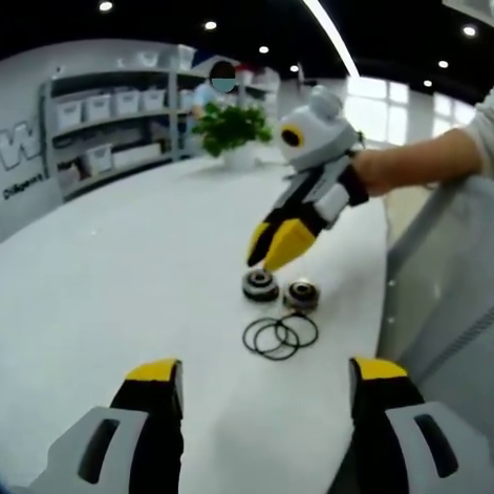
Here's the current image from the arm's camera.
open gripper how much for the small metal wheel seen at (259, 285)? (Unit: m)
0.039m.
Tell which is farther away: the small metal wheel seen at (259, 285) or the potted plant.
The potted plant.
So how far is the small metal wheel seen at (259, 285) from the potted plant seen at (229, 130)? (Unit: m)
0.757m.
